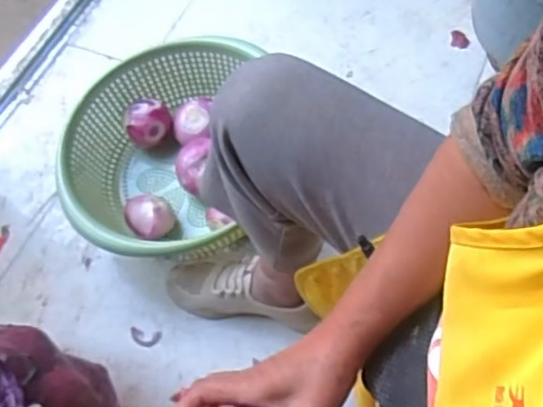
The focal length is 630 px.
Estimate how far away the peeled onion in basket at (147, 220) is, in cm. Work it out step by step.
Opposite edges: (124, 217), (176, 217)
Real span: about 8.3 cm
Span in pixels = 176 - 124 = 52 px
Depth = focal length * real span / span in pixels = 630 * 8.3 / 52 = 100.6 cm
